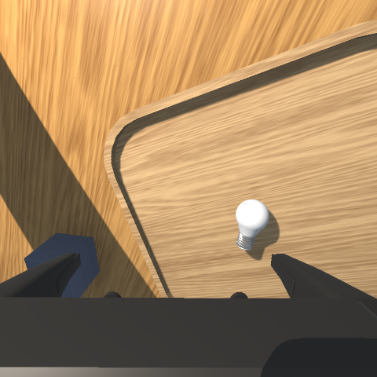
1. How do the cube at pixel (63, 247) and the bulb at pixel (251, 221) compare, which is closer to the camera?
bulb
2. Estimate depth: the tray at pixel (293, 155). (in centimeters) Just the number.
18.0
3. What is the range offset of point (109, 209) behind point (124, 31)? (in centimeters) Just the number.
6.3
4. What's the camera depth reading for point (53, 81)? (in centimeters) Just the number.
19.4
